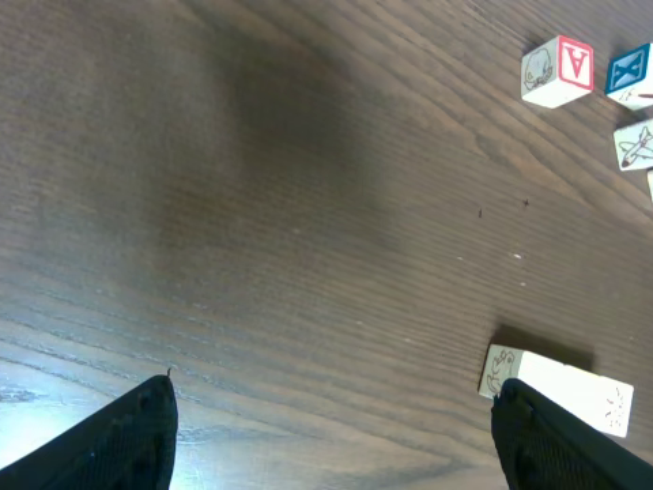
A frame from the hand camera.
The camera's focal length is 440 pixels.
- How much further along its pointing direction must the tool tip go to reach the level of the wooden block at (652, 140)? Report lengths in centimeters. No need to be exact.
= 23
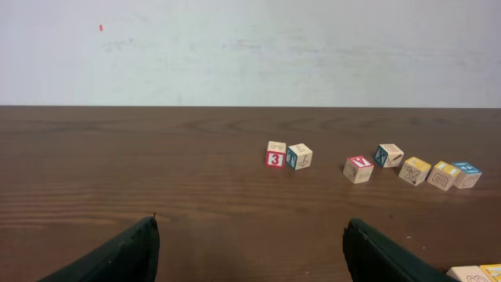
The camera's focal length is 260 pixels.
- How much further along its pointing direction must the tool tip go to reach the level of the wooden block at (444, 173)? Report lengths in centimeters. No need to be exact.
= 26
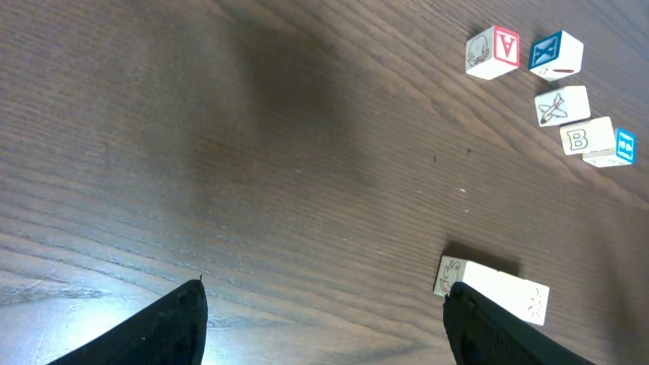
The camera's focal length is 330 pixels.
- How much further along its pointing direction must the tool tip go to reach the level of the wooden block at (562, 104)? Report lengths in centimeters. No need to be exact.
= 23
